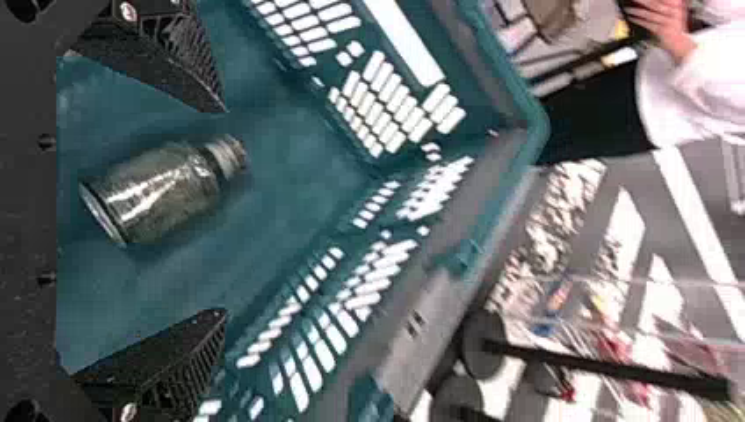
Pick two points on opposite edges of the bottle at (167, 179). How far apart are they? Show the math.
Physical size ≈ 6.2 cm
Edge pixels: (151, 150), (187, 216)
Size in the image = √((187 − 151)² + (216 − 150)²) = 75 px
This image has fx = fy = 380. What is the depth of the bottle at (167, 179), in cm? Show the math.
Distance = focal length × physical size ÷ size in the image = 380 × 6.2 ÷ 75 = 31.4 cm
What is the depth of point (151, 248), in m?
0.36
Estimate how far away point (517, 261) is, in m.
2.09
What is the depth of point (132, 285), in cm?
34.8
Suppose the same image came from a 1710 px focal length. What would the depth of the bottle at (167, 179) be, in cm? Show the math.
Distance = focal length × physical size ÷ size in the image = 1710 × 6.2 ÷ 75 = 141.4 cm
